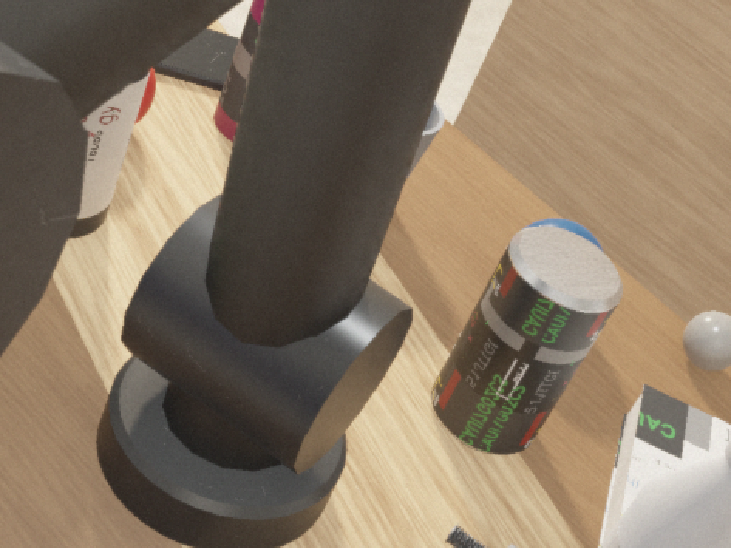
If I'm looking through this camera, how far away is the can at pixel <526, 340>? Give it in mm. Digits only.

709

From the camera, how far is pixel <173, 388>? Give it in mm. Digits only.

646

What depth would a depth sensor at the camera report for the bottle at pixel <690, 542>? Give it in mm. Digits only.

554

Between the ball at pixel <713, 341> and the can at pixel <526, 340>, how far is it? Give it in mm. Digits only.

217

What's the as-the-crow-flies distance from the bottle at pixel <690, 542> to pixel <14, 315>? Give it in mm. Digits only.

368

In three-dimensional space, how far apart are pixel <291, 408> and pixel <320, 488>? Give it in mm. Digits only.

83

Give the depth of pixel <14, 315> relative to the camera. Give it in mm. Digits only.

262

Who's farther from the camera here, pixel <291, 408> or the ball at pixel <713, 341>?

ball at pixel <713, 341>

